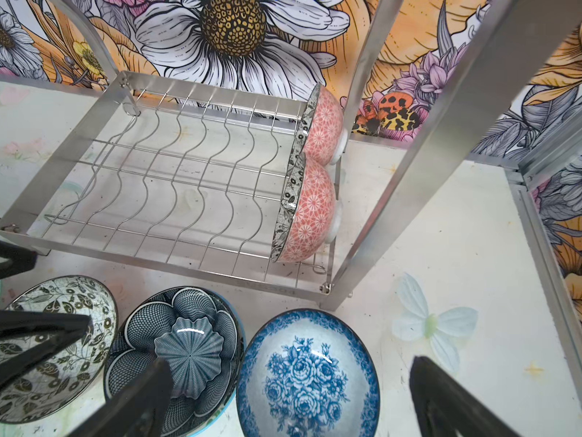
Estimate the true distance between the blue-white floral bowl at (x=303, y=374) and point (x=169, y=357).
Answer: Roughly 0.140 meters.
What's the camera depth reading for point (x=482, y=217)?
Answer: Roughly 0.391 meters.
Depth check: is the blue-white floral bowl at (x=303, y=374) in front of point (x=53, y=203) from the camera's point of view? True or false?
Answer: True.
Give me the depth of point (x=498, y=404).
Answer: Roughly 0.265 meters.
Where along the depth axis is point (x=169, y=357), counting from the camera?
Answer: Roughly 0.246 meters.
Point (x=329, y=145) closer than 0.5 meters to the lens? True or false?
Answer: True.
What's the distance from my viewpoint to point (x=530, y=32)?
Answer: Roughly 0.068 meters.
